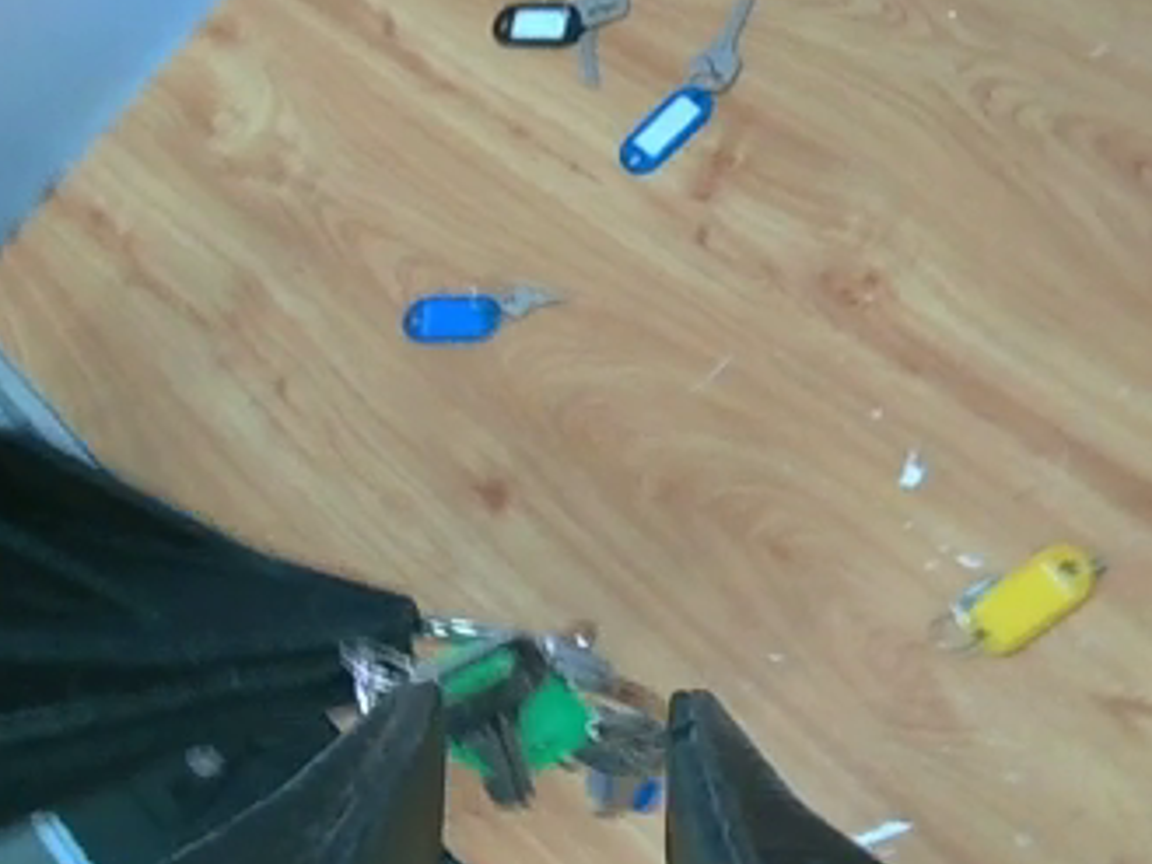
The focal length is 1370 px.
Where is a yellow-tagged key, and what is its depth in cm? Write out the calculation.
Position in the image: (1006, 613)
Opposite edges: (951, 639), (1102, 564)
Size in the image = √((1102 - 951)² + (639 - 564)²) = 169 px
Physical size ≈ 5.8 cm
Depth = focal length · physical size / size in the image = 1370 · 5.8 / 169 = 47.0 cm
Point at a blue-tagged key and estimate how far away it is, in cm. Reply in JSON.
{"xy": [467, 316], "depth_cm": 60.5}
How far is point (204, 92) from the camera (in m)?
0.722
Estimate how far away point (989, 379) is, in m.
0.517
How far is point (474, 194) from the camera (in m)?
0.634
